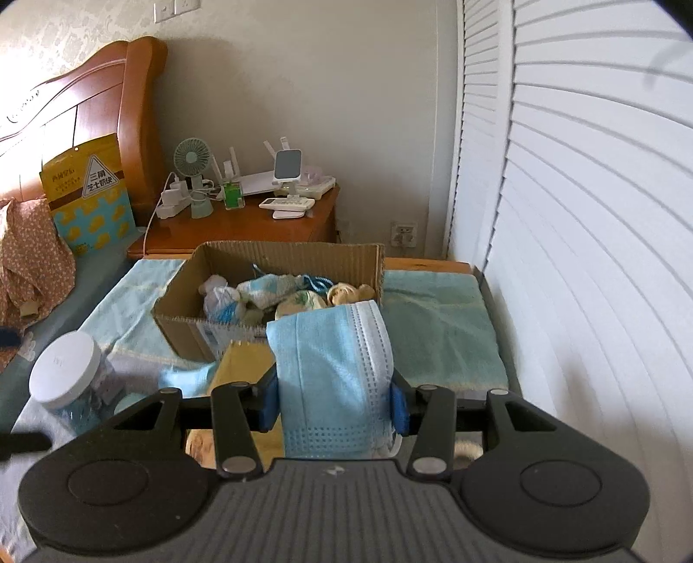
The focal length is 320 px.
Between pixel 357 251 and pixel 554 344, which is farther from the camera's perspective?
pixel 357 251

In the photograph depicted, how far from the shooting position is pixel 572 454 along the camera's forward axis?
0.050m

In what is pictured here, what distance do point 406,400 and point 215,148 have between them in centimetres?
103.0

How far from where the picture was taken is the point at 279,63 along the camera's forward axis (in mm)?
725

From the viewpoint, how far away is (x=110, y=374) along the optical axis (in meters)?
0.280

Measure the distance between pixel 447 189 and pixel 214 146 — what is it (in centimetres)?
72.8

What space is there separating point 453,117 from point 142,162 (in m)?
0.869

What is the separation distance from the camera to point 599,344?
163 mm

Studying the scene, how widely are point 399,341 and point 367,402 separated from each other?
0.731 ft

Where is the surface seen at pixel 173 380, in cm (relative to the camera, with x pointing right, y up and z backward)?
(-14.7, -7.4, -25.9)

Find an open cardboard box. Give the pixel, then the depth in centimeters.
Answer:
(286, 253), 38.0 centimeters

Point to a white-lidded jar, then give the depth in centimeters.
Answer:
(65, 373), 22.4 centimeters

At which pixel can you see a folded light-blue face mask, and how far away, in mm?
(331, 368), 122 mm

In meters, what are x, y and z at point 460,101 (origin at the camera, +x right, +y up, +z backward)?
(0.315, 0.499, -0.671)

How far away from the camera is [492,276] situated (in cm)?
41.0

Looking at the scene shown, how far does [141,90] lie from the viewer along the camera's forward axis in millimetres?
657

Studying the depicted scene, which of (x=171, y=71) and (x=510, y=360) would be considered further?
(x=171, y=71)

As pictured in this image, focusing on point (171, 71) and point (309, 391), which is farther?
point (171, 71)

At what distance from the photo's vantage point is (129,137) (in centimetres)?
69.7

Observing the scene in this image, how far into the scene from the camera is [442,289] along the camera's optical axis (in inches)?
15.64
